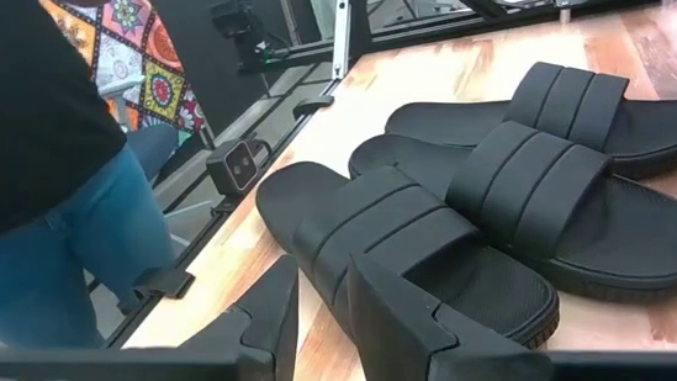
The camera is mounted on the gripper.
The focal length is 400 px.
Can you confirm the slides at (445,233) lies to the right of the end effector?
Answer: yes
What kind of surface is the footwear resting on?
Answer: A light wood-look tabletop
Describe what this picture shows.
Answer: Black slide sandals lie on a wooden surface in front of a black gripper, with a person in jeans and a colorful patterned cloth in the background on the left.
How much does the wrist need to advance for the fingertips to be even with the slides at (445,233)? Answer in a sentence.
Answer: Along where the gripper points, the separation between its tips and the slides at (445,233) is 11.2 cm.
